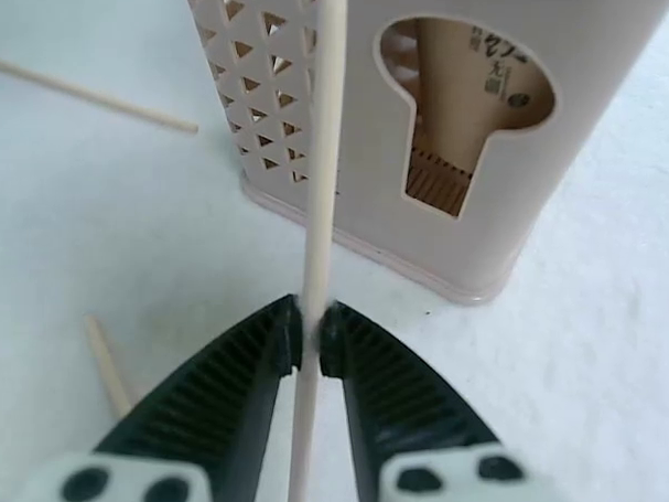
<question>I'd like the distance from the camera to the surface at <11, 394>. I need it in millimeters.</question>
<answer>216 mm</answer>
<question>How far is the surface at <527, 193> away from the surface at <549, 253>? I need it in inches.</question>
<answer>3.7 in</answer>
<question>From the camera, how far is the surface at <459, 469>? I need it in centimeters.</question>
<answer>7.7 cm</answer>
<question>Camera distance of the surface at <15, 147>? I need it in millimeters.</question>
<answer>295 mm</answer>
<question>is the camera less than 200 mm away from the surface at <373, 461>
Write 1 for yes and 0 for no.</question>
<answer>1</answer>
